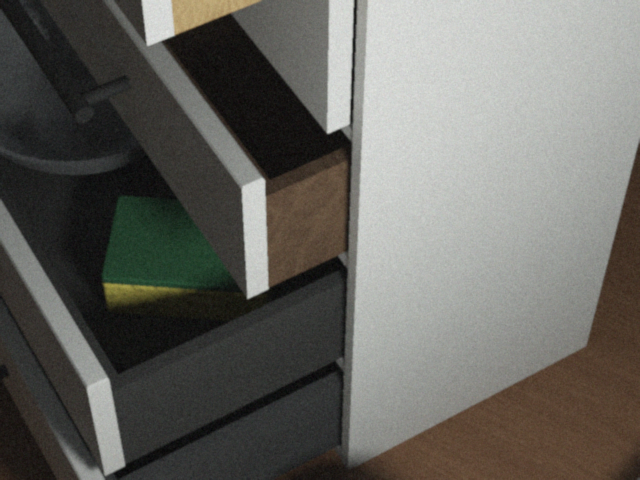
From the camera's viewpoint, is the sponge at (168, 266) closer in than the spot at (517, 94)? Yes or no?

No

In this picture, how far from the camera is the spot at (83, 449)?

841 mm

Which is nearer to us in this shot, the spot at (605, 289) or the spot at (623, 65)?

The spot at (623, 65)

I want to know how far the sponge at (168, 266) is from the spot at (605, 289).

329 mm

